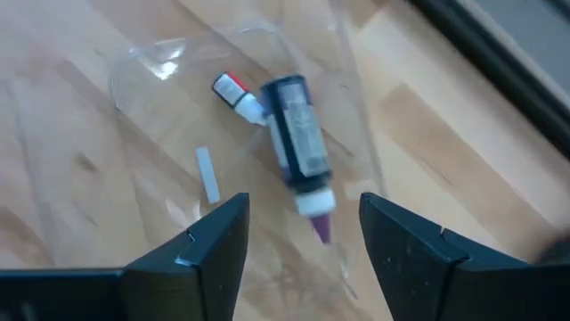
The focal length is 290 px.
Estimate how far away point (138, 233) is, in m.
0.22
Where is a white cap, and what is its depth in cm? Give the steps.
Pixel: (315, 203)
Edges: (297, 208), (334, 198)
Size in pixels = √((334 − 297)² + (208 − 198)²) = 38 px
Actual size ≈ 2.7 cm
Distance = focal length × actual size ÷ size in pixels = 290 × 2.7 ÷ 38 = 20.6 cm
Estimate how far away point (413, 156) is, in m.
0.24
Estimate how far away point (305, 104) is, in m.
0.20
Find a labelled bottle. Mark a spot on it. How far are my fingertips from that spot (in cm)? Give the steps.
Where the fingertips would meet: pixel (312, 209), depth ≈ 10.9 cm
Labelled bottle: pixel (291, 119), depth ≈ 19.1 cm
Ahead = object depth − fingertip depth = 19.1 − 10.9 = 8.2 cm
Right of the fingertips ≈ -0.6 cm
Down from the fingertips ≈ -4.5 cm
Total distance = √(ahead² + right² + down²) = √(8.2² + (-0.6)² + (-4.5)²) = 9.4 cm
